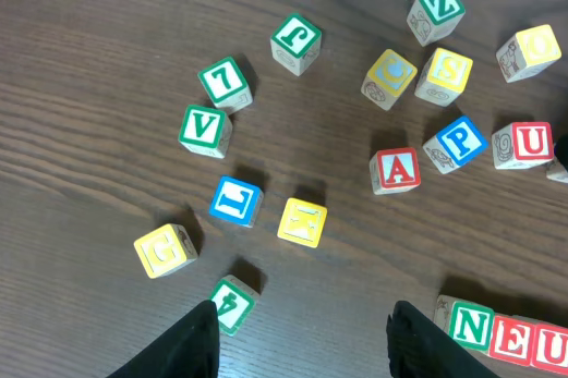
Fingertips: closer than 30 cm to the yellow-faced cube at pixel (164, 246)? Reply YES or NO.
YES.

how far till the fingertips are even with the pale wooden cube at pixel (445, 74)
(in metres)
0.216 m.

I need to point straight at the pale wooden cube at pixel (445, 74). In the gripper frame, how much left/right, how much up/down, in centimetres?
Right: 11.1 cm; up: 3.7 cm.

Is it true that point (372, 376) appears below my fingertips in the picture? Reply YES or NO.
YES.

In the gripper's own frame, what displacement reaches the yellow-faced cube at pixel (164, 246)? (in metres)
Left: 0.098 m; down: 0.072 m; forward: 0.141 m.

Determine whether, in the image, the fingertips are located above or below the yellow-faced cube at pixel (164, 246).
Below.

